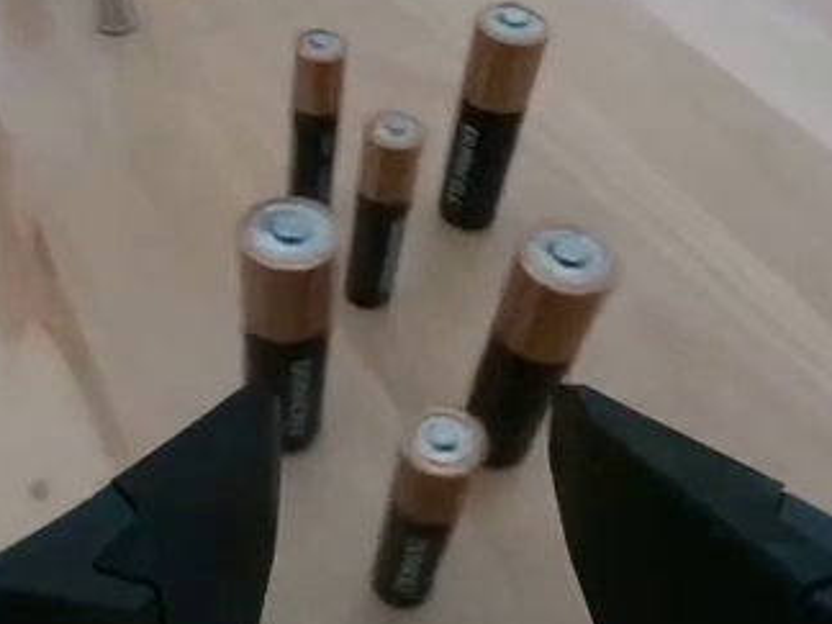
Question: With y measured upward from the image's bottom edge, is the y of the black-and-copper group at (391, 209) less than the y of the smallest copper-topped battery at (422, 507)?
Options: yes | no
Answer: no

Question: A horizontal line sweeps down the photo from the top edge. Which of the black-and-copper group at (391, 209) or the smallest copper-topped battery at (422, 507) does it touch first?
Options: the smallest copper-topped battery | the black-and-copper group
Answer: the black-and-copper group

